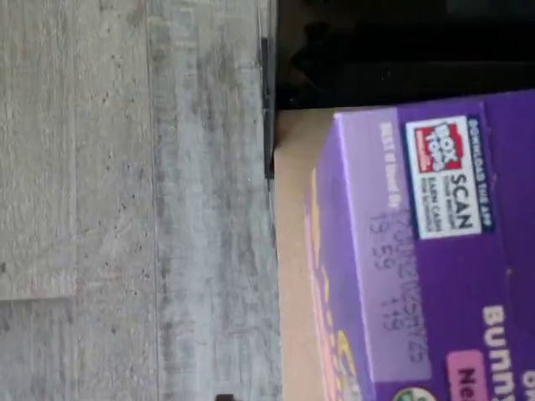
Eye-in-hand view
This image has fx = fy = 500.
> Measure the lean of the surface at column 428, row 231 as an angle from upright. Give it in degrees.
85°
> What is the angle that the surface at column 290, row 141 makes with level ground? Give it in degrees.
5°
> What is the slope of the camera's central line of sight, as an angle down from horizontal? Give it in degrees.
83°
